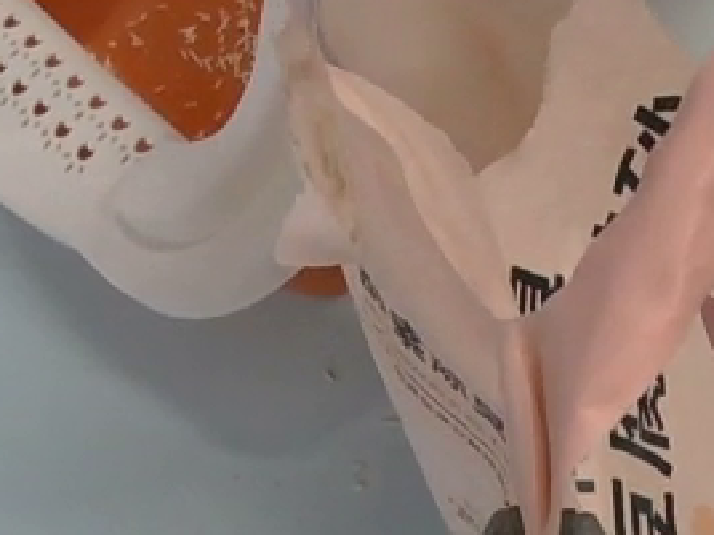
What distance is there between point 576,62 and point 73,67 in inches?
11.27

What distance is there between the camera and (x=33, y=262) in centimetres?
56.3

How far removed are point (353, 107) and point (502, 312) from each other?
47mm

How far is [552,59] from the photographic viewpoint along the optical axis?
0.640ft

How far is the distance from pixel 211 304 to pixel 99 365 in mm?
170

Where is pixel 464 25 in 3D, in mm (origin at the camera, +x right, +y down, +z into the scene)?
(21, -45, 201)

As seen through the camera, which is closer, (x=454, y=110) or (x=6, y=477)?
(x=454, y=110)

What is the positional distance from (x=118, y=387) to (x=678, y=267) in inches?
17.01

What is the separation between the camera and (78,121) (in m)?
0.423

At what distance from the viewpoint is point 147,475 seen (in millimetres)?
487

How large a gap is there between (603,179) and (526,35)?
3.3 centimetres

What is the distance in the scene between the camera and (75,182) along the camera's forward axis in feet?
1.344

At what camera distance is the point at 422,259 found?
0.163 m

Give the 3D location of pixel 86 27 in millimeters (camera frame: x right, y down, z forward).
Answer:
(-132, -118, 575)

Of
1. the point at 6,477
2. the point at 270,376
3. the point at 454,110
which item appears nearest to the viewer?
the point at 454,110

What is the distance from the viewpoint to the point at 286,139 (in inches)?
14.14

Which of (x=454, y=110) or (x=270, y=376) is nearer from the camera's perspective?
(x=454, y=110)

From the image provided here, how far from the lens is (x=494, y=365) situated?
14.7 cm

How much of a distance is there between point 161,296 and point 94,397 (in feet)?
0.515

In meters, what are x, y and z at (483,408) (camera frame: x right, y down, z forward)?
(0.018, 0.021, 0.151)

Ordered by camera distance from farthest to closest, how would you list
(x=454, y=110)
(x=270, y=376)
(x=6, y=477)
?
(x=6, y=477), (x=270, y=376), (x=454, y=110)

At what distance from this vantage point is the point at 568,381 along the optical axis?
11.9cm
